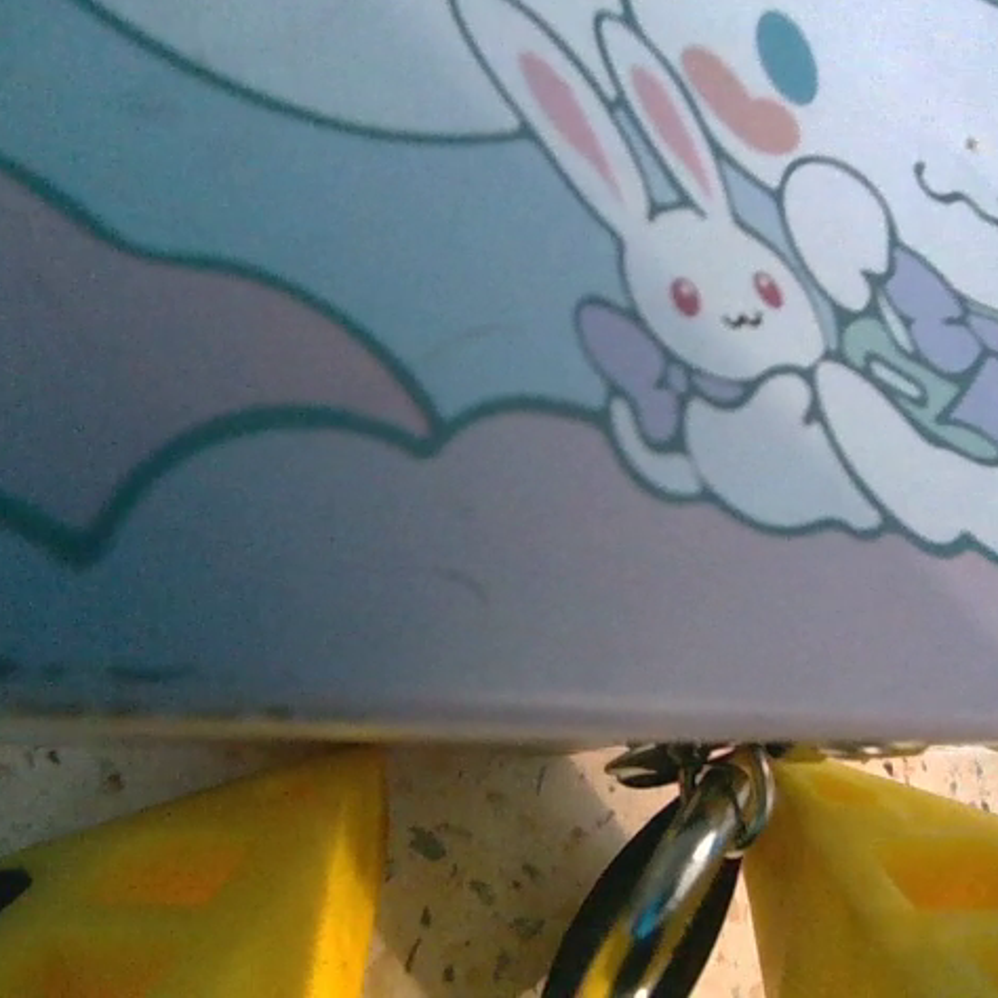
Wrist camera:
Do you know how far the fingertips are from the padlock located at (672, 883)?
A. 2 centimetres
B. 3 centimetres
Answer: A
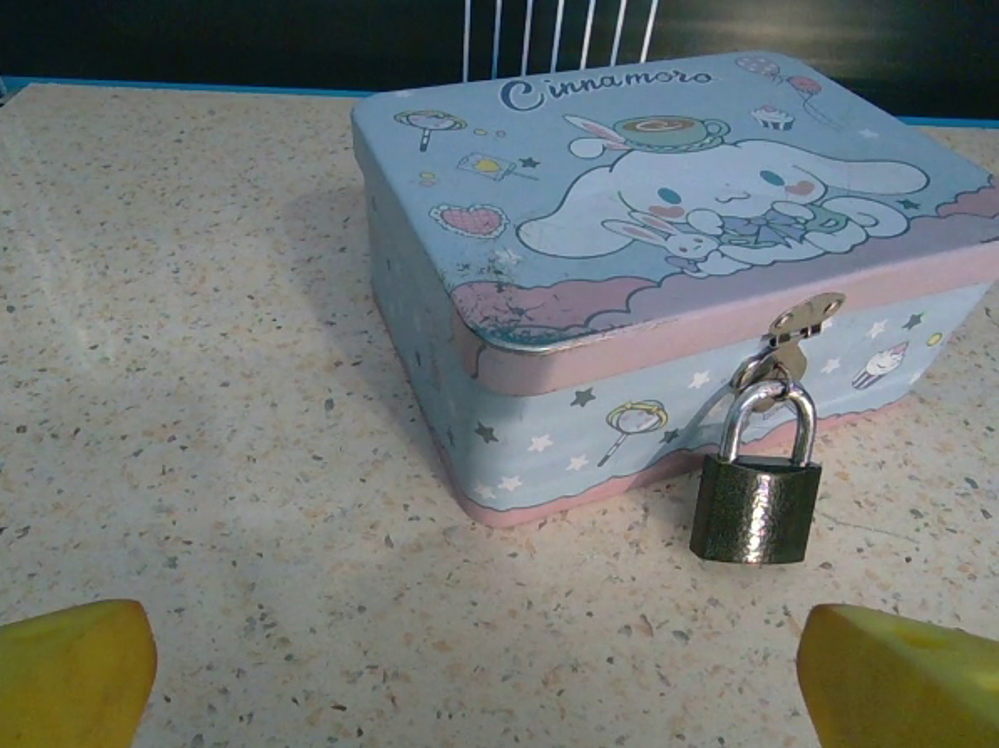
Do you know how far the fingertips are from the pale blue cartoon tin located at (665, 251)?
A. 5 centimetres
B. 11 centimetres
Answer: B
